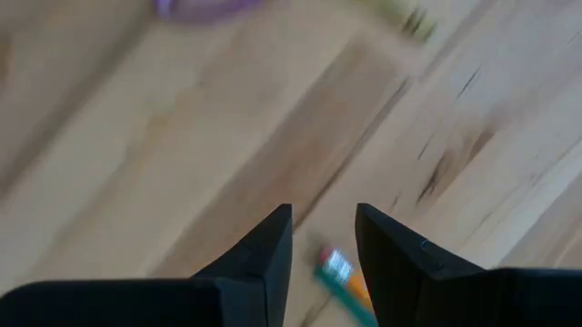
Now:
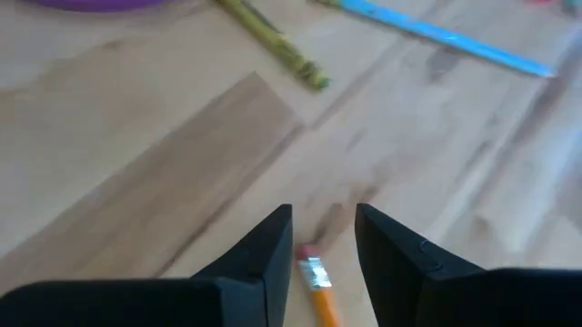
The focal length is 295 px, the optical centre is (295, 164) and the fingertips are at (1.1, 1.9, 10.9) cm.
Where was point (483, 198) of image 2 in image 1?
out of view
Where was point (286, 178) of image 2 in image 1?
[397, 133]
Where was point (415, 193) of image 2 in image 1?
[538, 131]
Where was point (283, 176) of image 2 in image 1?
[394, 132]
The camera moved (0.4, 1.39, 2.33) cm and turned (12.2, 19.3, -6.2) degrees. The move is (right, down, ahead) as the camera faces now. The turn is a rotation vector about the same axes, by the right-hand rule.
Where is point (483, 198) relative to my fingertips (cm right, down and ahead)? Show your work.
Match in image 1: out of view, so can't triangulate
Depth ≈ 17.3 cm
Right of the camera = (x − centre x) × depth / focal length = (483 − 295) × 17.3 / 295 = 11.0 cm
Down from the camera = (y − centre y) × depth / focal length = (198 − 164) × 17.3 / 295 = 2.0 cm
Offset = (right, down, depth) − fingertips = (11.0, 2.0, 17.3) − (1.1, 1.9, 10.9) = (9.9, 0.1, 6.4) cm
Would closing now pinch that exact spot? no
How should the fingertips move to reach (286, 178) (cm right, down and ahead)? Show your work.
Match in image 1: (397, 133)
Lens distortion: small
Corrected for the turn = (397, 133) rotated by (-12.2, -19.3, 6.2) degrees = (293, 202)
Shift in y = 202 − 178 = 24 px
Pixels from centre = 202 − 164 = 38 px
Depth = (focal length × move down − pixels from centre × move ahead) / shift = (295 × 1.39 − 38 × 2.33) / 24 = (410.05 − 88.54) / 24 = 321.51 / 24 = 13.4 cm
Right of the camera = (x − centre x) × depth / focal length = (286 − 295) × 13.4 / 295 = -0.4 cm
Down from the camera = (y − centre y) × depth / focal length = (178 − 164) × 13.4 / 295 = 0.6 cm
Offset = (right, down, depth) − fingertips = (-0.4, 0.6, 13.4) − (1.1, 1.9, 10.9) = (-1.5, -1.3, 2.5) cm
Would closing now pinch that exact spot? no
